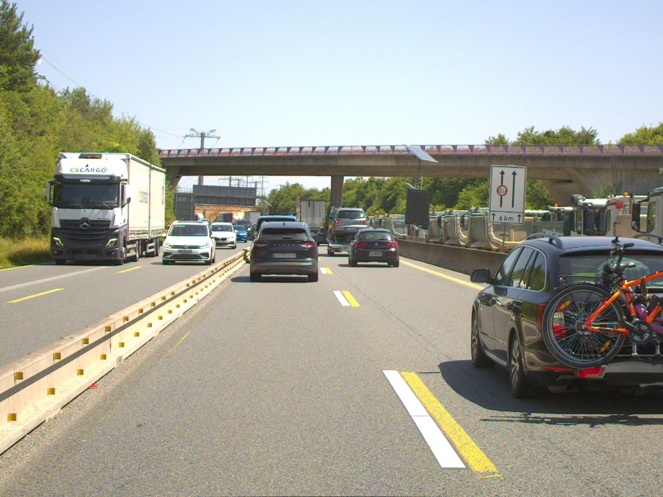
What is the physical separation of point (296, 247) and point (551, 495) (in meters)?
28.9

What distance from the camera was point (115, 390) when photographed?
42.2 ft

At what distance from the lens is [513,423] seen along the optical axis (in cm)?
1106

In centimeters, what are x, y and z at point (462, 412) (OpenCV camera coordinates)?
(107, 133, 1155)

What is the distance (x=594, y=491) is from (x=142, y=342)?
9.21m

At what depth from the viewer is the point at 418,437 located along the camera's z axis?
399 inches

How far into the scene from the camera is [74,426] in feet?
34.6

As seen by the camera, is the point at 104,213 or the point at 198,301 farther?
the point at 104,213

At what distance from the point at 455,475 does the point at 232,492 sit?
1479 mm

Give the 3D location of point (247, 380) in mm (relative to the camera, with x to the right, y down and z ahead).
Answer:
(-818, 1279, 13814)

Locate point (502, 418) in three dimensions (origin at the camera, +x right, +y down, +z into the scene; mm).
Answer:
(1358, 1347, 11305)

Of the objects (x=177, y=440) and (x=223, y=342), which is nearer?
(x=177, y=440)

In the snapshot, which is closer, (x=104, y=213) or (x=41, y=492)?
(x=41, y=492)

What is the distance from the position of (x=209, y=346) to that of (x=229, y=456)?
8.21m

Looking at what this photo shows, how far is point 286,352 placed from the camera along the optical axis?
1694 centimetres

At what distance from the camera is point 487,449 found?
972cm

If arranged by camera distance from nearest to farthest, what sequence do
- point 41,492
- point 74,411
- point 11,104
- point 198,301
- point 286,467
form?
point 41,492
point 286,467
point 74,411
point 198,301
point 11,104

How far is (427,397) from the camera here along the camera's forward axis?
12581 millimetres

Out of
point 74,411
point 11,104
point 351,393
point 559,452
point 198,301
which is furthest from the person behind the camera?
point 11,104

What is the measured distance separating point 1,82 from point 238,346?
59.3 meters

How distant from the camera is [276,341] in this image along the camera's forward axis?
723 inches

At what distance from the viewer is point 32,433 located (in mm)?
9654

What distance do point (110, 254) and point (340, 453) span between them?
41336mm
